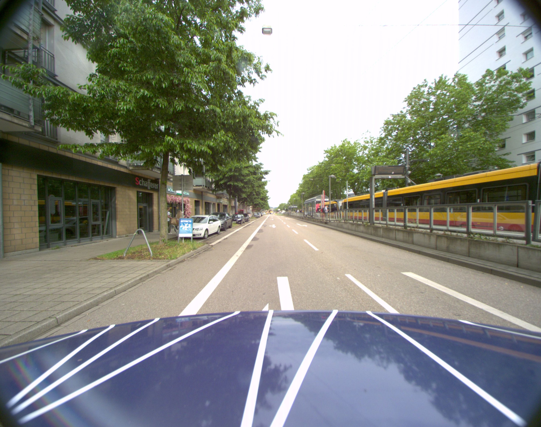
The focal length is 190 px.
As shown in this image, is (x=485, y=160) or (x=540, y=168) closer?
(x=540, y=168)

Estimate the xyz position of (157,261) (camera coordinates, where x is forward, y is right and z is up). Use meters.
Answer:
(6.47, -3.90, -1.56)

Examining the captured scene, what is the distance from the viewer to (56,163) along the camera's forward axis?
780cm

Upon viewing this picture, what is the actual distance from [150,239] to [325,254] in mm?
10293

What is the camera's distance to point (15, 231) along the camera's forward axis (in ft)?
21.8

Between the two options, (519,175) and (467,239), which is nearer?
(467,239)

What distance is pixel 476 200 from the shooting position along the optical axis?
405 inches

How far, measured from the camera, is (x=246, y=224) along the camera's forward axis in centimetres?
2737

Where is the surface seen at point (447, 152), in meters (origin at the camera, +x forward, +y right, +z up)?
(24.88, 23.02, 8.20)

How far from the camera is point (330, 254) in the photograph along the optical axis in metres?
7.23

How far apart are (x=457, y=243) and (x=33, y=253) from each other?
14322 millimetres

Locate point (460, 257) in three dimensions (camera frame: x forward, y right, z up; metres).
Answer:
(5.27, 5.24, -1.16)

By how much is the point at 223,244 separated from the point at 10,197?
7.77 m

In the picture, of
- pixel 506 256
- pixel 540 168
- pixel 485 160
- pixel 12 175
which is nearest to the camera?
pixel 506 256

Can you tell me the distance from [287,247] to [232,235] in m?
6.34

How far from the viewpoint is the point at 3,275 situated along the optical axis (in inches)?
197

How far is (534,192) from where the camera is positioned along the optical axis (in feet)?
26.3

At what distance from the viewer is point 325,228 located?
55.6 ft

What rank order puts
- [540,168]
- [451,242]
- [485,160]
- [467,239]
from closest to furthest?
[467,239] → [451,242] → [540,168] → [485,160]

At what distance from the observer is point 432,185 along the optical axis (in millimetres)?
13249

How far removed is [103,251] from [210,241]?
5183mm

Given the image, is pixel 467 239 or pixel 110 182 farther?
pixel 110 182

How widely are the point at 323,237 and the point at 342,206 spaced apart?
2123 cm
